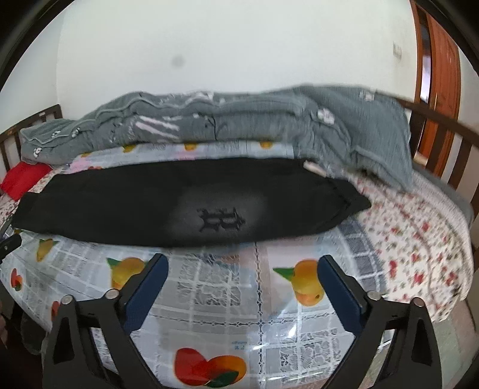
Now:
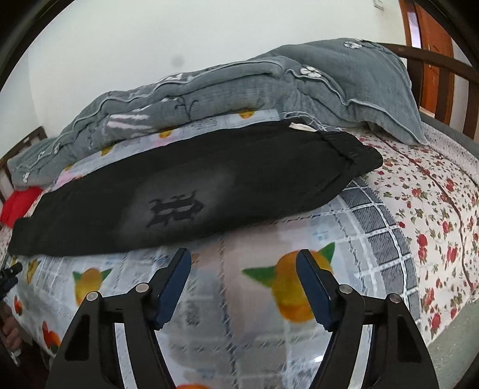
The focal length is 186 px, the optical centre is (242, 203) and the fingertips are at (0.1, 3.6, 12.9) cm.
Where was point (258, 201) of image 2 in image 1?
[284, 223]
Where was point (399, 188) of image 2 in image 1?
[381, 226]
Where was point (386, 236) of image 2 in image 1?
[366, 258]
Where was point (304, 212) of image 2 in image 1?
[313, 234]
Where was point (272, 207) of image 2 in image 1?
[295, 229]
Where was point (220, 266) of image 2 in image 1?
[257, 265]
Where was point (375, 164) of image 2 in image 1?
[365, 207]
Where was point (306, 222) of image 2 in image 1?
[313, 241]
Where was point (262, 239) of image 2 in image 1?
[284, 248]
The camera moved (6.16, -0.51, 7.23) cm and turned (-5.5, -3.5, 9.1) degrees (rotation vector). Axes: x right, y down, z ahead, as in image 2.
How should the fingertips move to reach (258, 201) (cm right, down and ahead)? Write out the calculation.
Same point in image 1: (284, 223)
Lens distortion: small
With the camera's turn undone = (284, 223) rotated by (5.5, 3.5, -9.1) degrees = (297, 197)
Parallax in x = 297 − 258 = 39 px
Pixels from centre = 297 − 242 = 55 px
Depth = (focal length × move right − pixels from centre × move ahead) / parallax = (186 × 6.16 − 55 × 7.23) / 39 = (1145.76 − 397.65) / 39 = 748.11 / 39 = 19.2 cm
Right of the camera = (x − centre x) × depth / focal length = (258 − 242) × 19.2 / 186 = 1.7 cm
Down from the camera = (y − centre y) × depth / focal length = (201 − 203) × 19.2 / 186 = -0.2 cm
From the fingertips = (right, down, depth) − fingertips = (1.7, -0.2, 19.2) − (0.1, 3.6, 12.9) = (1.6, -3.8, 6.3) cm
Would the fingertips close on that exact spot? no
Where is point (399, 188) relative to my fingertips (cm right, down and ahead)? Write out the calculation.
Same point in image 1: (381, 226)
Lens distortion: too large to triangulate
Depth ≈ 19.6 cm
Right of the camera ≈ 22.6 cm
Down from the camera ≈ -2.3 cm
From the fingertips = (right, down, depth) − fingertips = (22.6, -2.3, 19.6) − (0.1, 3.6, 12.9) = (22.5, -5.9, 6.7) cm
Would the fingertips close on that exact spot? no
